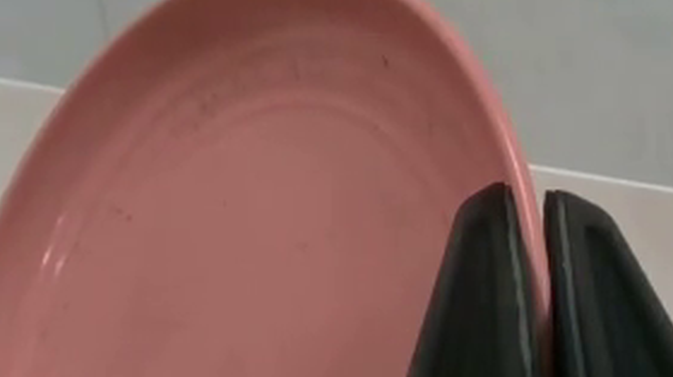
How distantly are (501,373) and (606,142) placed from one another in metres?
0.688

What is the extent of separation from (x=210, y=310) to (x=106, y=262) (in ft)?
0.129

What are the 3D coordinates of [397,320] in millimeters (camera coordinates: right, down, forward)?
(12, 26, 154)

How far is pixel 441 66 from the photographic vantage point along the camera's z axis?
150 mm

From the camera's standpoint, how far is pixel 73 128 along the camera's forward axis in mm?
221

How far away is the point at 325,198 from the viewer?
0.583 ft

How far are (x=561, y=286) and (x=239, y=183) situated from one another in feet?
0.358

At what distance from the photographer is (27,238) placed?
0.742ft

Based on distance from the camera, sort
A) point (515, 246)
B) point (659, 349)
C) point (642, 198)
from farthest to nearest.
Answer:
point (642, 198)
point (515, 246)
point (659, 349)

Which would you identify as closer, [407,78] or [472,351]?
[472,351]

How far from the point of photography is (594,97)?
2.343 feet

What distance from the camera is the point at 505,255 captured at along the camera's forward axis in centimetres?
10.9

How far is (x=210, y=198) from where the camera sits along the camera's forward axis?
0.203 metres

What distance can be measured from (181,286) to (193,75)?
53 mm

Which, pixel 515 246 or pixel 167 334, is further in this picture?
pixel 167 334

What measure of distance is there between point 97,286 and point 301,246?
6.7cm

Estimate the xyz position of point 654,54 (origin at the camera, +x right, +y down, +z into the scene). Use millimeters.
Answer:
(283, -122, 676)

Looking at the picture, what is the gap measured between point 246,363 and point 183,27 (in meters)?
0.082

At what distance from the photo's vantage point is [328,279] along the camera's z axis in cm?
17.2

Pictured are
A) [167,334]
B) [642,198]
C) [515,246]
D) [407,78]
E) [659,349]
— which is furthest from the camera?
[642,198]

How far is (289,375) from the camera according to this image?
172mm

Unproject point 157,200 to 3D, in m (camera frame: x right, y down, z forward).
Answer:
(-0.045, 0.003, 0.214)

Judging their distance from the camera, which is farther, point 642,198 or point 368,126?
point 642,198
